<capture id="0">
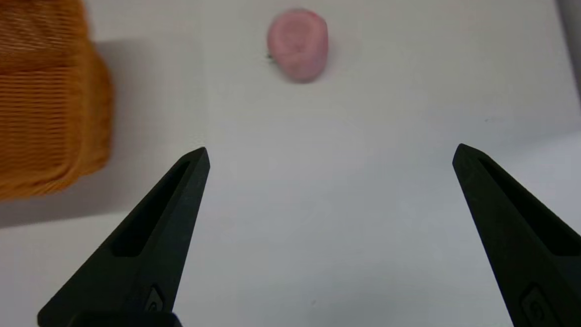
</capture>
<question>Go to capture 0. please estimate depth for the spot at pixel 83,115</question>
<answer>28.4 cm</answer>
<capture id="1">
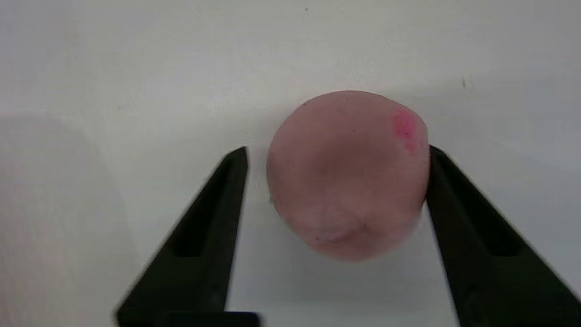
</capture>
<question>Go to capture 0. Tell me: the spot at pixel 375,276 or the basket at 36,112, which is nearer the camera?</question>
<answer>The spot at pixel 375,276</answer>
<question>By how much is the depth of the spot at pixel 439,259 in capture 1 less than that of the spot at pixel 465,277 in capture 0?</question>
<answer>13.8 cm</answer>
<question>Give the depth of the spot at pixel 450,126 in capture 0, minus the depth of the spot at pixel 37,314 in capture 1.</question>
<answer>15.5 cm</answer>
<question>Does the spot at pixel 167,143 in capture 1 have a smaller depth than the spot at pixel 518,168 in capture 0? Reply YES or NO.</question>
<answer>YES</answer>
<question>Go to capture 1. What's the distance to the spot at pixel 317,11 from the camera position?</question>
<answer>15.7 cm</answer>
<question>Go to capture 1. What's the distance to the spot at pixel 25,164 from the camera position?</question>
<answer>16.9 cm</answer>
